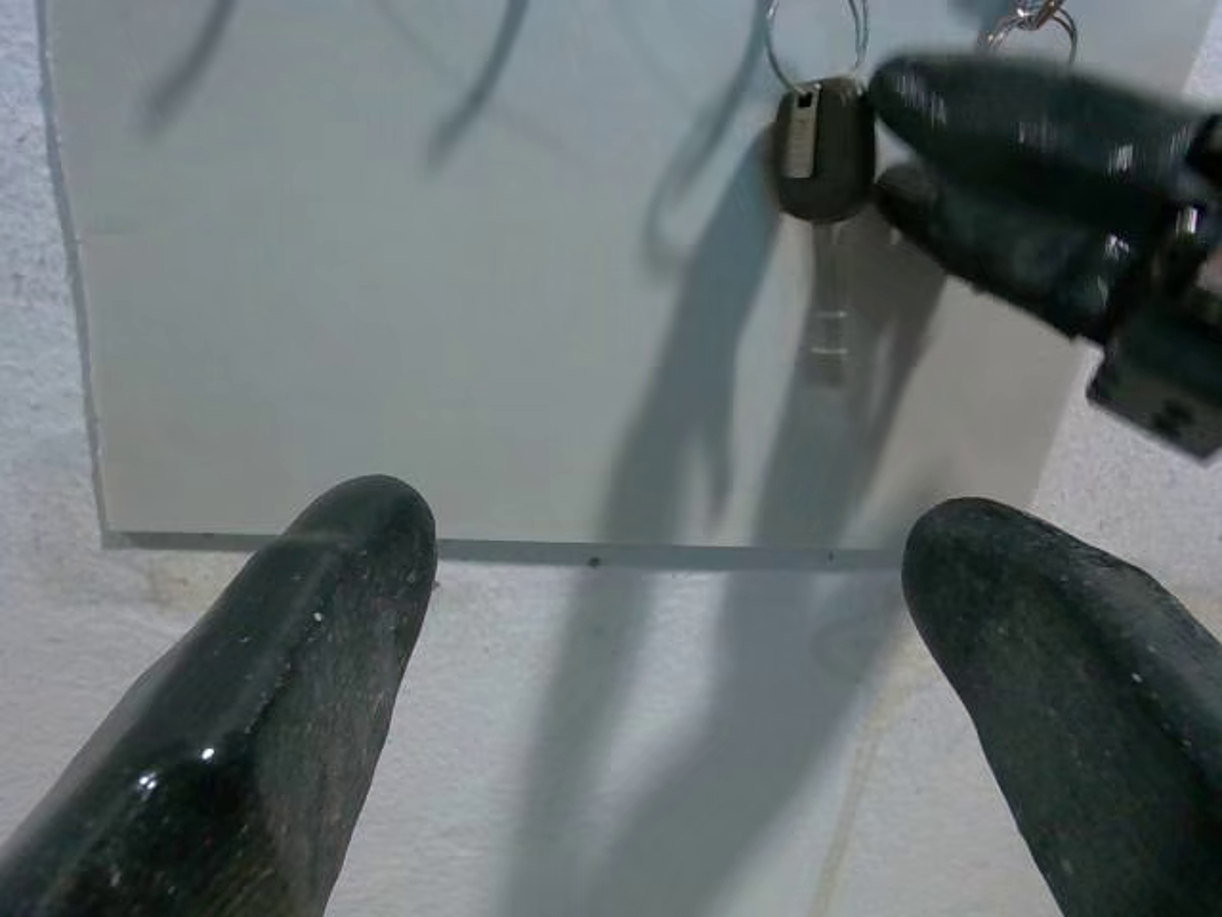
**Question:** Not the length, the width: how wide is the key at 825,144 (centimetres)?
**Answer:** About 2.7 centimetres.

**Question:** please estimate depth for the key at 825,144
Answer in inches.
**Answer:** About 7.7 inches.

